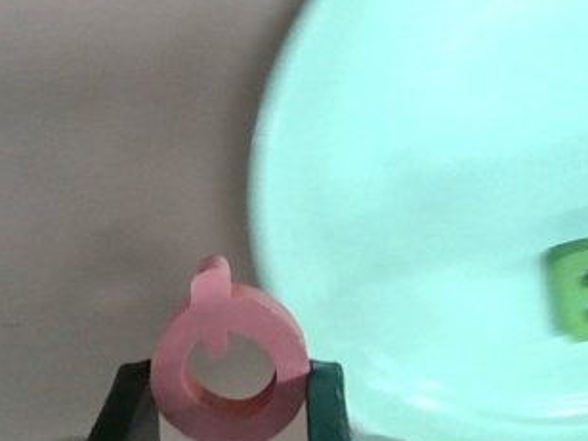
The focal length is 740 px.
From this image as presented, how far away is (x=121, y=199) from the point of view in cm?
22.5

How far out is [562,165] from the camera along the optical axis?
0.737 feet

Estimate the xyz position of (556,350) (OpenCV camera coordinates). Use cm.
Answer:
(8.4, 4.1, 24.4)

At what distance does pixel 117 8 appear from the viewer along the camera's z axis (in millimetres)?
205

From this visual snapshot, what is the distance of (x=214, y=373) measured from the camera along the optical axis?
0.25m

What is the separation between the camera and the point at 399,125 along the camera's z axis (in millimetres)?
217

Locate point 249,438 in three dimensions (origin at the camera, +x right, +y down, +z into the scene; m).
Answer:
(-0.010, 0.045, 0.160)

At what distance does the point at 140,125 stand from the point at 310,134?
51 mm

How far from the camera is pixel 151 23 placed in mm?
207

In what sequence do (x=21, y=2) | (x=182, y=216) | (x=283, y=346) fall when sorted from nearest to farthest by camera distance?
(x=283, y=346), (x=21, y=2), (x=182, y=216)

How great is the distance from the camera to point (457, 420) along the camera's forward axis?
9.58 inches

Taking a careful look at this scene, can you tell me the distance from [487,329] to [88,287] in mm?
126

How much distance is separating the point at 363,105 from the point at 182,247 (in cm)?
7.1

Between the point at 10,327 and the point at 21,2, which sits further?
the point at 10,327

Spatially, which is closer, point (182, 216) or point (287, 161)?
point (287, 161)

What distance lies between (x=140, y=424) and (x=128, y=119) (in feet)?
0.34

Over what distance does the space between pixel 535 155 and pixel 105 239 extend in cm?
13.3

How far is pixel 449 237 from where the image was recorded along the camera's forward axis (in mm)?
230

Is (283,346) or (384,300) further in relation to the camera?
(384,300)

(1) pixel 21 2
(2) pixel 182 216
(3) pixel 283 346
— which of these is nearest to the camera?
(3) pixel 283 346

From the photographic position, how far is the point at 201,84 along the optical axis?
0.702 feet

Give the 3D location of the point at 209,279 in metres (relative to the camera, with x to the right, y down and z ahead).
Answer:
(-0.018, 0.012, 0.154)

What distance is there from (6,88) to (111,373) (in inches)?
3.81
